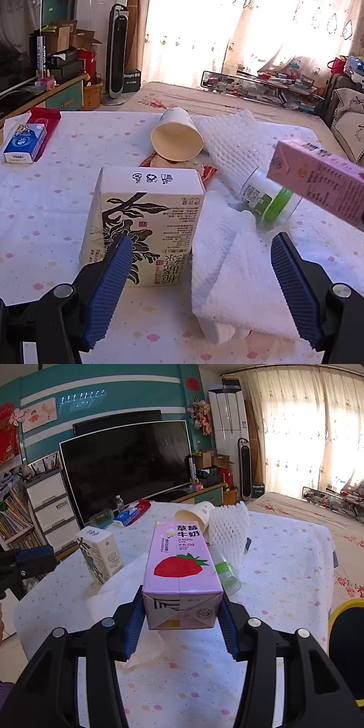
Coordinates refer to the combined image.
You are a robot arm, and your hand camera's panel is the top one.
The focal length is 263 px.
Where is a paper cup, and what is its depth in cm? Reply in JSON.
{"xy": [177, 139], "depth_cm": 39.3}
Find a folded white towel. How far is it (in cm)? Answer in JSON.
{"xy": [235, 269], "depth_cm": 20.2}
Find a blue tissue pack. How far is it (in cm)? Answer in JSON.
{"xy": [25, 143], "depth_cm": 34.2}
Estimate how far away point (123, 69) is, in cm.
230.9
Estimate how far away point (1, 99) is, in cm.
131.4
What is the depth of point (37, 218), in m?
0.272
